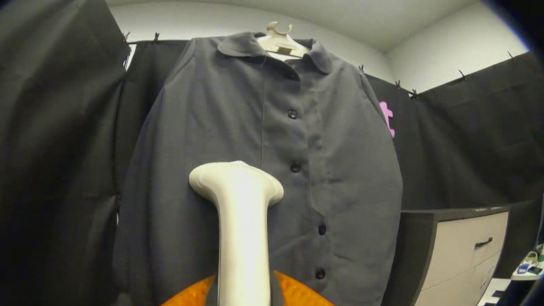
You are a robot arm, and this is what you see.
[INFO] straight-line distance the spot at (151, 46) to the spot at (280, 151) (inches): 52.4
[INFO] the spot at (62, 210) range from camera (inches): 19.0
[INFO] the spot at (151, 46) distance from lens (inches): 43.7
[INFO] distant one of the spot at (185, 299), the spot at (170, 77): spot at (170, 77)
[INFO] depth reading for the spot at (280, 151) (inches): 13.3
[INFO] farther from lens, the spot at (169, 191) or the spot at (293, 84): spot at (293, 84)
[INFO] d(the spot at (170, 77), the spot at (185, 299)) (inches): 14.0
